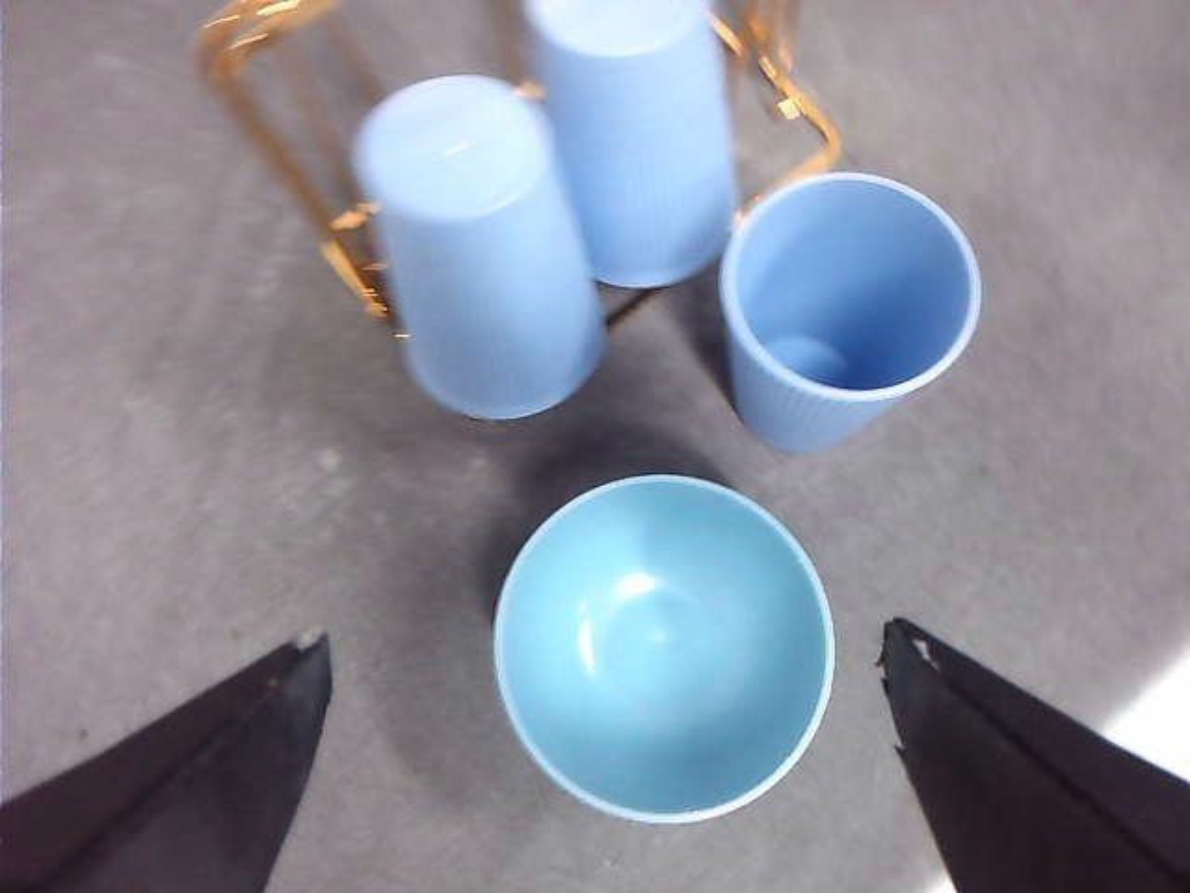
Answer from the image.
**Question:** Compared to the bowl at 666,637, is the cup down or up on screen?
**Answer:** up

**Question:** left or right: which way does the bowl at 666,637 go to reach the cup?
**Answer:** left

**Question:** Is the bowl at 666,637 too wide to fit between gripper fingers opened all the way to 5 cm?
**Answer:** yep

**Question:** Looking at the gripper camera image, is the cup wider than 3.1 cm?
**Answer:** yep

